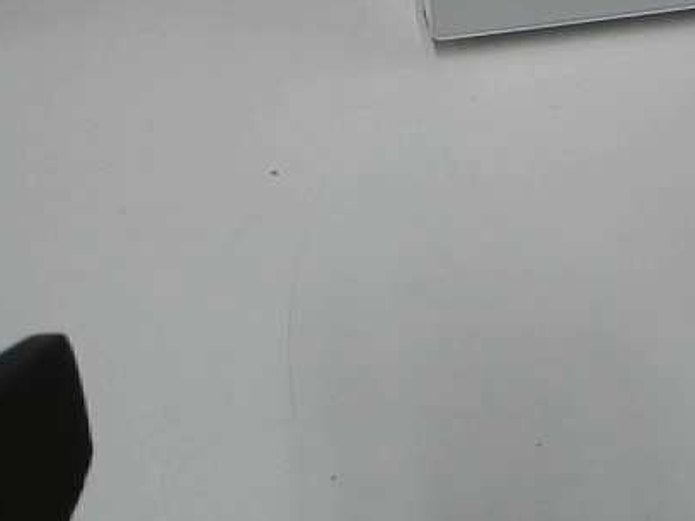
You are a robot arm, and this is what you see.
the surface at (637,89) depth from viewpoint (centimetres): 48
distance from the surface at (334,24) to the surface at (123,11) (centimetres): 15
the surface at (499,264) range from camera (centimetres): 42
proximity winner the surface at (334,24) vs the surface at (203,227): surface at (203,227)
camera range to the surface at (472,92) (centimetres): 50
